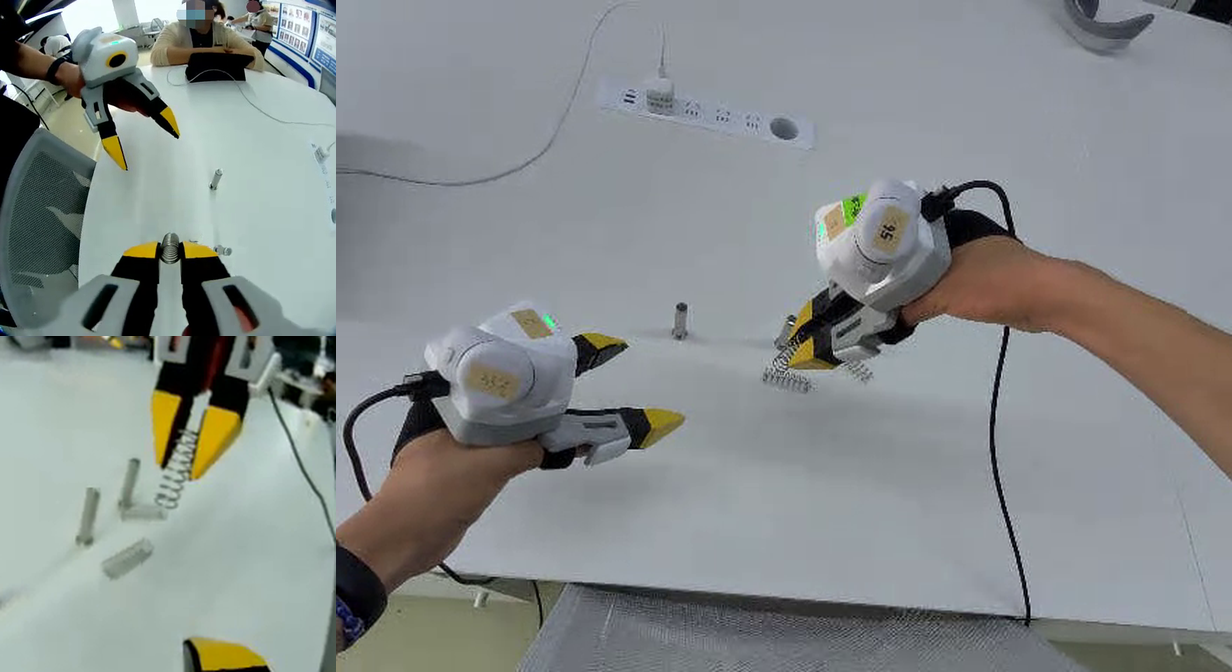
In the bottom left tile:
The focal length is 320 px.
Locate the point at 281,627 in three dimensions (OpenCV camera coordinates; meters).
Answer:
(0.113, 0.112, 0.272)

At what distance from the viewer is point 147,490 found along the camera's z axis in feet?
1.31

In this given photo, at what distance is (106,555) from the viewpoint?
0.28 metres

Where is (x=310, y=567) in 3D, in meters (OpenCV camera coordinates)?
(0.181, 0.077, 0.365)

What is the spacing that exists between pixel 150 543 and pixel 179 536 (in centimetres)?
4.8

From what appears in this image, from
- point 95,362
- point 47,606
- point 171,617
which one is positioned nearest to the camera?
point 47,606

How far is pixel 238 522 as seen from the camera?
0.40 meters

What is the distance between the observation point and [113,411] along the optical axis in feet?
2.04

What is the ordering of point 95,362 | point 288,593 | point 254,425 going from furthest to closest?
point 95,362, point 254,425, point 288,593

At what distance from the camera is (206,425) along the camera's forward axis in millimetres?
185

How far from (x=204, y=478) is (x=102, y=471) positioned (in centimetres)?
16.0

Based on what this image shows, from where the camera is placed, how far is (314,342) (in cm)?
417.2

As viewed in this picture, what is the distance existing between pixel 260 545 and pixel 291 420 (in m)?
0.93

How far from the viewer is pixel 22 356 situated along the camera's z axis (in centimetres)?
89.1

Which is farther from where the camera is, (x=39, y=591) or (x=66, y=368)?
(x=66, y=368)

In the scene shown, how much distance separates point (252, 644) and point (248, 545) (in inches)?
5.39

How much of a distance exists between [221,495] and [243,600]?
0.621ft

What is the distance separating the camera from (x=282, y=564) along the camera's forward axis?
354 mm

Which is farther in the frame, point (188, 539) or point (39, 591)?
point (188, 539)

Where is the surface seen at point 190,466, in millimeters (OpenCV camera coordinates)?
(14, -24, 205)

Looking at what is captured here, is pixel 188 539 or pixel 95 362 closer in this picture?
pixel 188 539

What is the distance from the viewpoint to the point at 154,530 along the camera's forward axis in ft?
1.10

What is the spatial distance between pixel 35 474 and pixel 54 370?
64.1 cm
